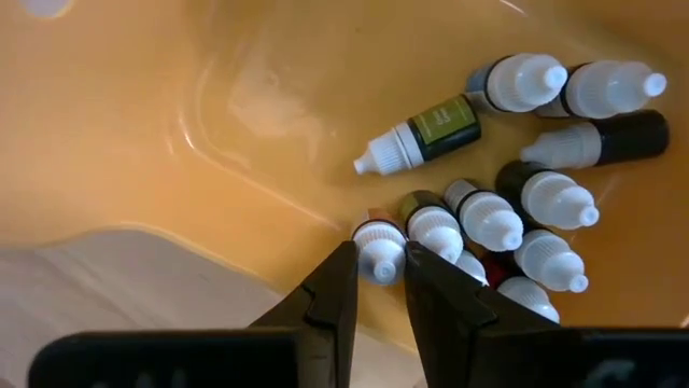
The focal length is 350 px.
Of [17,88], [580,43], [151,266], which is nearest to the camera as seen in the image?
[17,88]

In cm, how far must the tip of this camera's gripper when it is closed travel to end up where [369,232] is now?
0.8

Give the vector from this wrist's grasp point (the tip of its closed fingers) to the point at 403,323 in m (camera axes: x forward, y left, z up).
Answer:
(0.007, -0.007, -0.025)

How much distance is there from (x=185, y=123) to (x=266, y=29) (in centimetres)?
4.9

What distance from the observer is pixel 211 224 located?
118mm

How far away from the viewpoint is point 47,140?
0.300ft

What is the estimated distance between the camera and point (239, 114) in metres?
0.143

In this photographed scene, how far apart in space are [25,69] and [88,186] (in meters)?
0.033

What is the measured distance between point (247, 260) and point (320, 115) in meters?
0.065

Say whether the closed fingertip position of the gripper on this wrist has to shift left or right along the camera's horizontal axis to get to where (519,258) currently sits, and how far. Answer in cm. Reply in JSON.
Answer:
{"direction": "right", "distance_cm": 5.1}

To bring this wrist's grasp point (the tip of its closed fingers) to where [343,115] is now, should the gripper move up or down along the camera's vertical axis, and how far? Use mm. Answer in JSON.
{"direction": "up", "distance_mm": 51}

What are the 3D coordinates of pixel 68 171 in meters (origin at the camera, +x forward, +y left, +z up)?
(0.096, 0.078, 0.006)

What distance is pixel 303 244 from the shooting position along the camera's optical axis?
5.35 inches

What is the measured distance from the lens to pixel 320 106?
5.57 inches

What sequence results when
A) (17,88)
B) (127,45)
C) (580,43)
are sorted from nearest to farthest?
(17,88)
(127,45)
(580,43)

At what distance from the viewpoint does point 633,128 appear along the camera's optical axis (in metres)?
0.126

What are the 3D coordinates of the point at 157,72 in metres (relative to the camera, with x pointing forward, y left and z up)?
(0.124, 0.069, 0.044)

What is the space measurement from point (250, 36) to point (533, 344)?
0.450 ft

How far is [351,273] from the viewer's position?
3.28 inches

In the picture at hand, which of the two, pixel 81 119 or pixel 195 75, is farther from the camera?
pixel 195 75

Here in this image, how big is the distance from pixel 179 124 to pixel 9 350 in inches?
6.08

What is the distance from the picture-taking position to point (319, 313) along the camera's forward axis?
63 mm

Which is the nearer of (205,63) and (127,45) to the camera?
(127,45)

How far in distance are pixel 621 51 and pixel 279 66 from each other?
13.0 cm

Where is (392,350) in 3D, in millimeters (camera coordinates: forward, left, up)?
(170, -21, -76)

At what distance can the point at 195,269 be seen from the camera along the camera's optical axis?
16.3 cm
